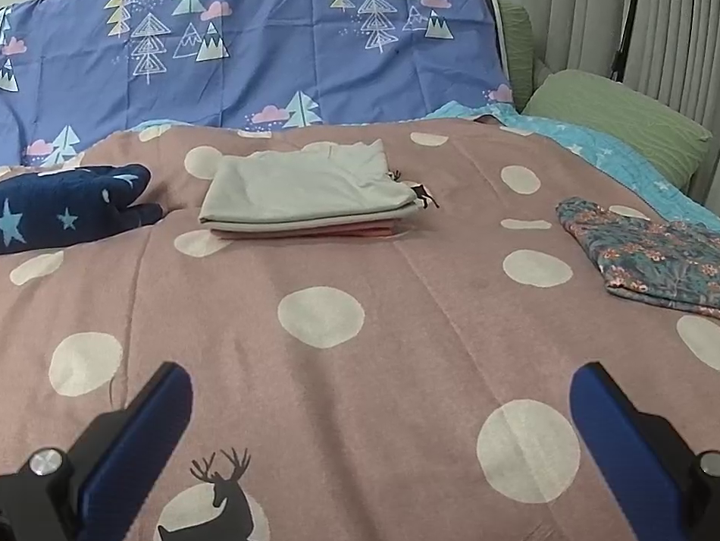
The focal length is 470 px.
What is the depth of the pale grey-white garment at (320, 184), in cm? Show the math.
Real span ≈ 21.4 cm
Opposite edges: (206, 195), (393, 178)
Span in pixels = √((393 − 206)² + (195 − 178)²) = 188 px
Distance from the camera = focal length × real span / span in pixels = 470 × 21.4 / 188 = 53.5 cm
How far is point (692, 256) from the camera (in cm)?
44.6
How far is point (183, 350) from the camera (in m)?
0.345
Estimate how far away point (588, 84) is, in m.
1.087
